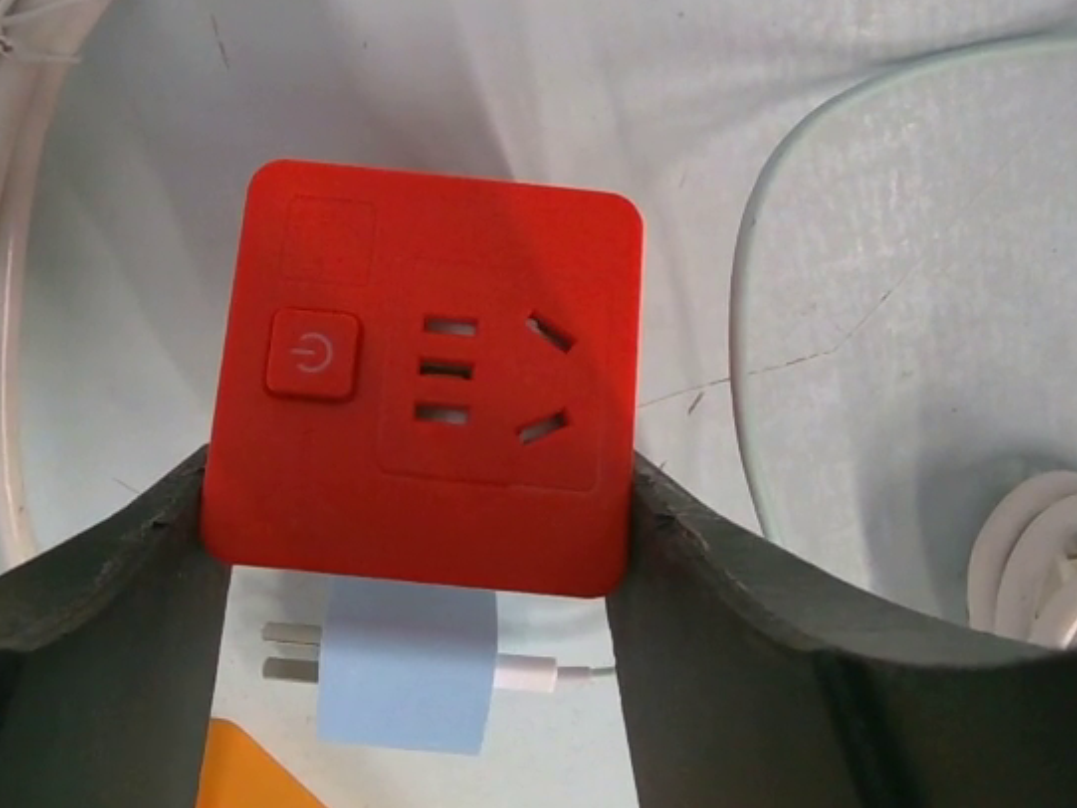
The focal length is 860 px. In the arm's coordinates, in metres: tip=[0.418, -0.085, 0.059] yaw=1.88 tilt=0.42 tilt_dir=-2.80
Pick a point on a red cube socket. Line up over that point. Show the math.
Red cube socket: pixel (419, 460)
Where the gripper would land: (425, 461)
Gap right in the picture ~ 0.000 m
Gap up in the picture ~ 0.018 m
Picture right, in the arm's axes = (cos(yaw), sin(yaw)) = (cos(1.88), sin(1.88)) = (-0.304, 0.953)
Picture up, in the arm's axes = (-sin(yaw), cos(yaw)) = (-0.953, -0.304)
Move = gap right * picture right + gap up * picture up = 0.000 * (-0.304, 0.953) + 0.018 * (-0.953, -0.304) = (-0.017, -0.005) m
New position = tip + move = (0.418, -0.085) + (-0.017, -0.005) = (0.401, -0.090) m
Length of the move = sqrt((-0.017)**2 + (-0.005)**2) = 0.018 m
Lined up before moving (within 0.02 m)? 0.018 < 0.02, so yes
